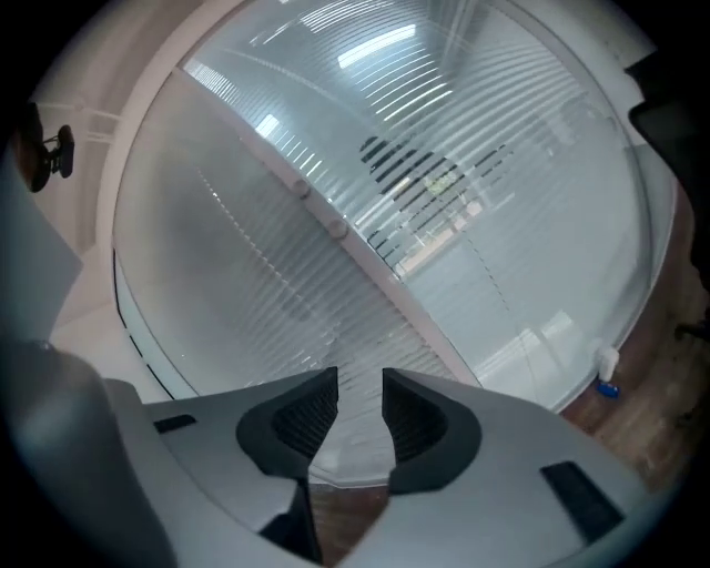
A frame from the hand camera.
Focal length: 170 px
Please report the distance between the lens and the blinds near [366, 179].
Answer:
25.5 cm.
Guess how far the surface at [438, 213] is from the lens.
Answer:
25.8 cm.
The surface at [478, 179] from the blinds near [366, 179], distance?
Answer:
19.8 cm.
